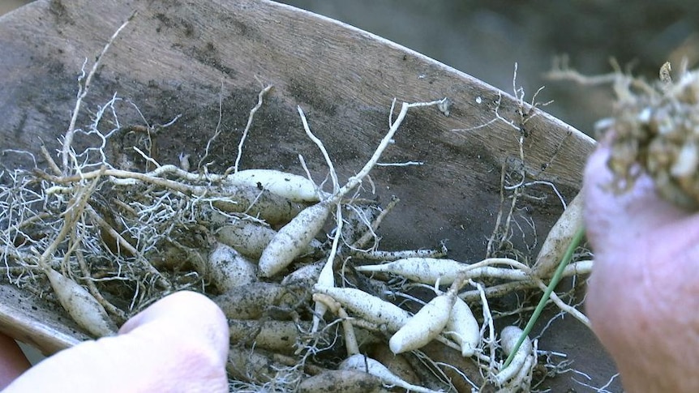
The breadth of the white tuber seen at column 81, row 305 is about 0.7 cm.
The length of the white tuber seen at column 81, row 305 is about 2.1 cm.
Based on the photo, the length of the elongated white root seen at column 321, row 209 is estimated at 5.9 cm.
